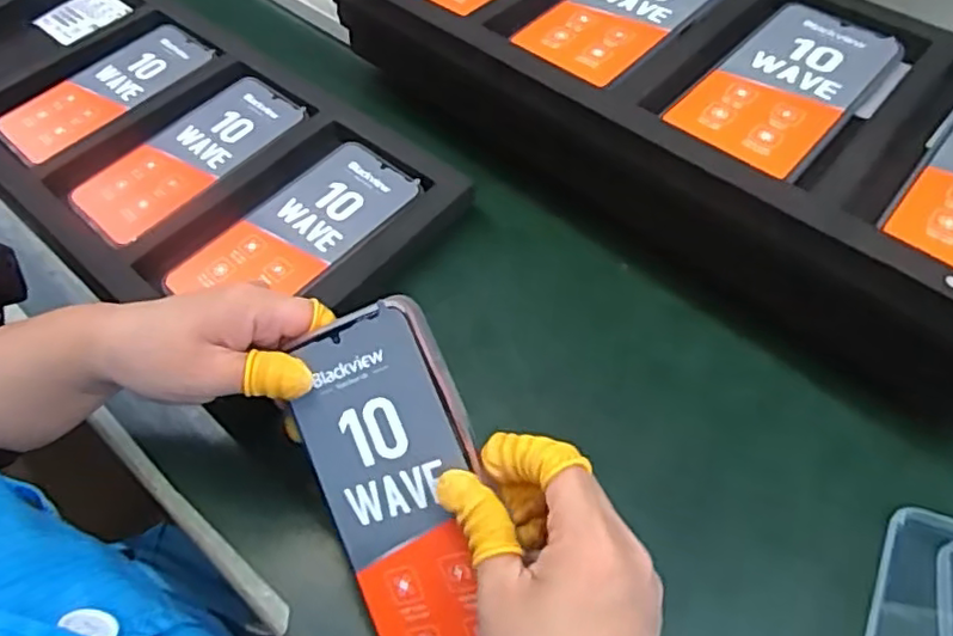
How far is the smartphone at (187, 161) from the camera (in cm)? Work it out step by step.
Edge pixels: (90, 225), (278, 91)
Actual size across the view: about 17.1 cm
Size in pixels = sqrt((278 - 90)^2 + (225 - 91)^2) = 231 px
Focal length: about 710 px
Distance = focal length * actual size / size in pixels = 710 * 17.1 / 231 = 52.6 cm
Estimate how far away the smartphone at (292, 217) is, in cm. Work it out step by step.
Edge pixels: (170, 293), (366, 148)
Actual size across the view: about 16.3 cm
Size in pixels = sqrt((366 - 170)^2 + (293 - 148)^2) = 244 px
Distance = focal length * actual size / size in pixels = 710 * 16.3 / 244 = 47.4 cm
